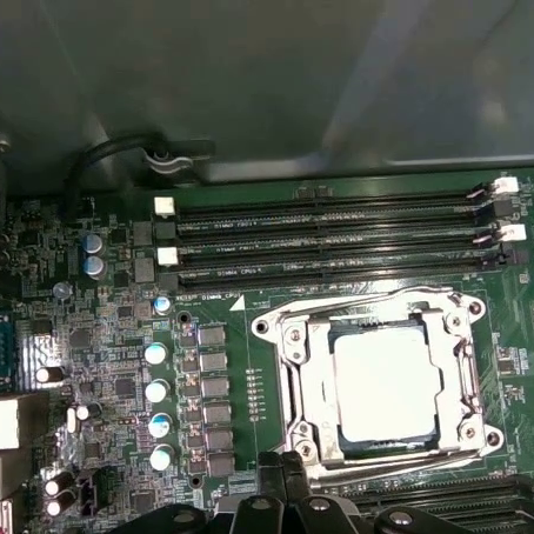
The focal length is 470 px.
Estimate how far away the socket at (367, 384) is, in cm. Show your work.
True size ≈ 8.2 cm
Edges: (282, 396), (475, 369)
Size in pixels = √((475 − 282)² + (396 − 369)²) = 195 px
Distance from the camera = focal length × true size ÷ size in pixels = 470 × 8.2 ÷ 195 = 19.8 cm
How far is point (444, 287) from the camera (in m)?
0.202
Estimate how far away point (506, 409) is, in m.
0.199
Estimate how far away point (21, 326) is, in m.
0.190
